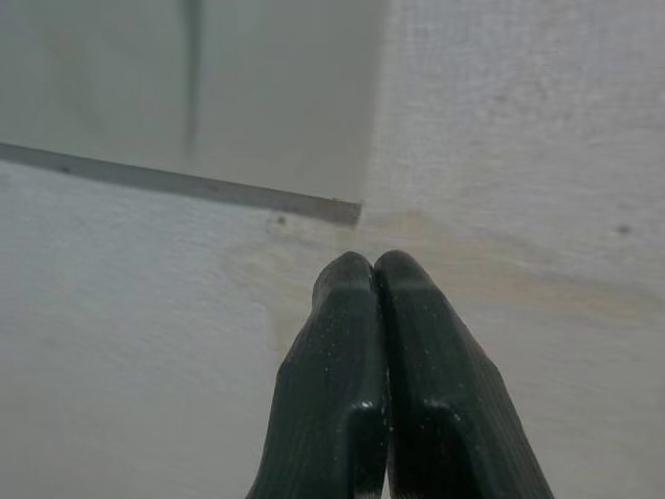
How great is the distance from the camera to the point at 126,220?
0.707 ft

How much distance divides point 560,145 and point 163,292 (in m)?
0.202

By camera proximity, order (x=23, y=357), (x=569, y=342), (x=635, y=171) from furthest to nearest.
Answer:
(x=23, y=357)
(x=569, y=342)
(x=635, y=171)

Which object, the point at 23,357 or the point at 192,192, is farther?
the point at 23,357

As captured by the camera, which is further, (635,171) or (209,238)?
(209,238)

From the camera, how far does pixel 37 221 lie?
23.2 centimetres

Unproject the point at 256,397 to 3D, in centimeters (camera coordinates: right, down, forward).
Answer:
(-4.4, 8.8, 24.2)

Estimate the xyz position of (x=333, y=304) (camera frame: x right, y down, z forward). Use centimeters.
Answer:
(0.0, 1.0, 7.3)

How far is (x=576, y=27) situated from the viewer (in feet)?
0.451

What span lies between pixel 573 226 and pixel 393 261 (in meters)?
0.106

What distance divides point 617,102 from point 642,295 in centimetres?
7.7

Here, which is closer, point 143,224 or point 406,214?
point 406,214

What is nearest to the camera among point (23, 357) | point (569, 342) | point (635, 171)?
point (635, 171)

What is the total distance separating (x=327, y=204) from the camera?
18.3 centimetres

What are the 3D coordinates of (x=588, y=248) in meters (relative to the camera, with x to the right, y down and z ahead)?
(0.101, 0.001, 0.164)

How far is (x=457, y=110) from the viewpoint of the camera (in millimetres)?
156

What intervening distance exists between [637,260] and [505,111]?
78mm

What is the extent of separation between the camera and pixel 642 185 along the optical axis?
150 millimetres

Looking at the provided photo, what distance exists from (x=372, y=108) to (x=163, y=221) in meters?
0.119

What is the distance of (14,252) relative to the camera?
0.807 feet

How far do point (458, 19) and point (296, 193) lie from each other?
9.1 centimetres

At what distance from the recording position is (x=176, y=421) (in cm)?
26.8

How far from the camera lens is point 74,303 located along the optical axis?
250 mm
